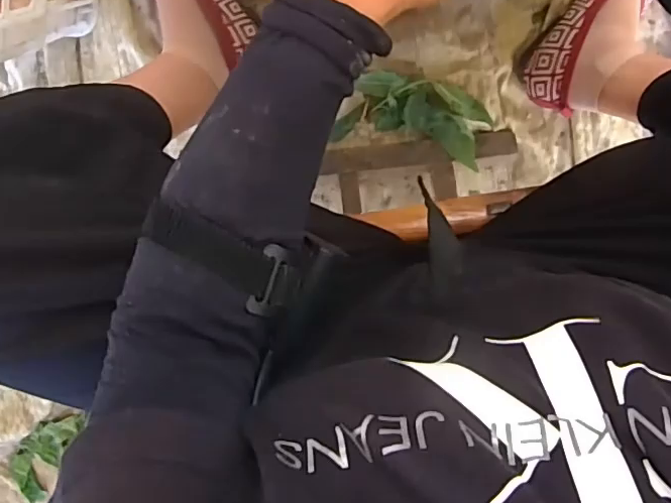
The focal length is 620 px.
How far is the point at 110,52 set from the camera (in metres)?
0.623

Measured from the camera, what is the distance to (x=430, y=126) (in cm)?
66.6

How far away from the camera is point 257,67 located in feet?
0.916

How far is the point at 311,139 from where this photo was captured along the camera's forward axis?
29.9cm

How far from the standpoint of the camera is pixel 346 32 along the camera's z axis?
0.274 meters

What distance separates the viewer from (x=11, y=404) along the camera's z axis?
83.5cm

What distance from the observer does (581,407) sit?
9.13 inches

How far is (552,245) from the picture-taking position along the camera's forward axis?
1.397ft

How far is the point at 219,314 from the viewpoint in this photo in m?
0.282
